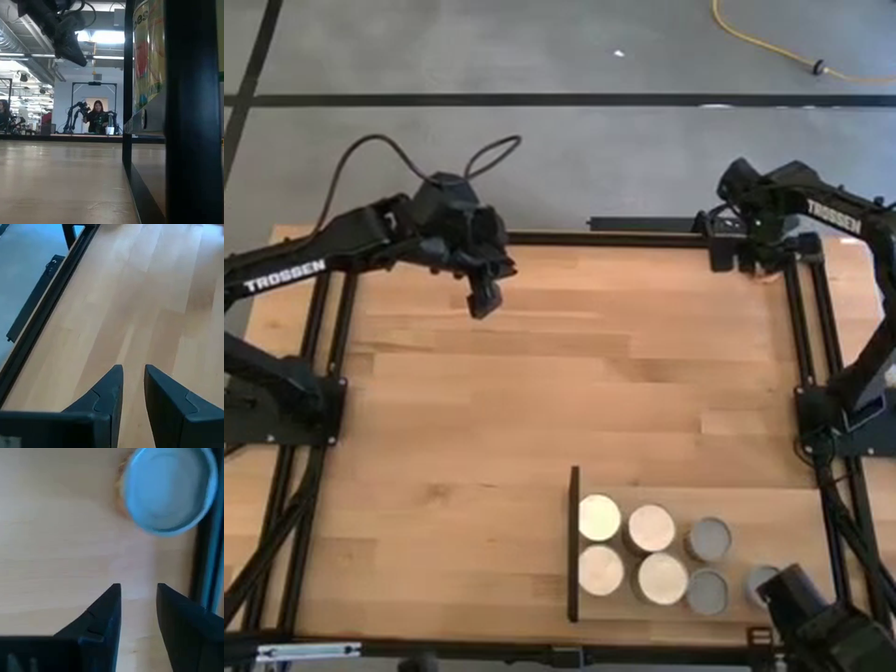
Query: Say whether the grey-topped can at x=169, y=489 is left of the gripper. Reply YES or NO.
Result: NO
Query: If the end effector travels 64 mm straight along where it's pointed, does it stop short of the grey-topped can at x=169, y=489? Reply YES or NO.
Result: NO
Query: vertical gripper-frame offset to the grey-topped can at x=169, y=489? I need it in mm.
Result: 52 mm up
